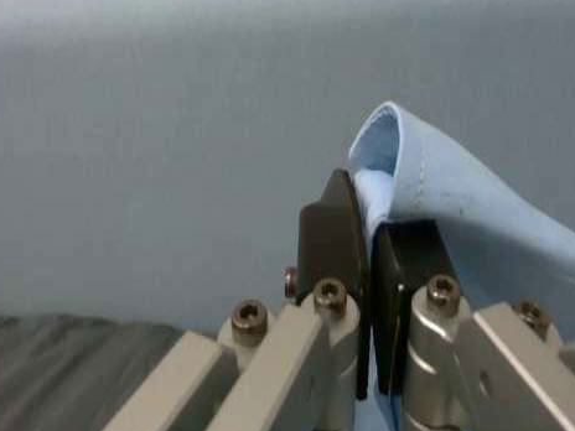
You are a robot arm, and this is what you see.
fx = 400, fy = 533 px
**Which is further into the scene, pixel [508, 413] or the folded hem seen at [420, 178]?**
folded hem seen at [420, 178]

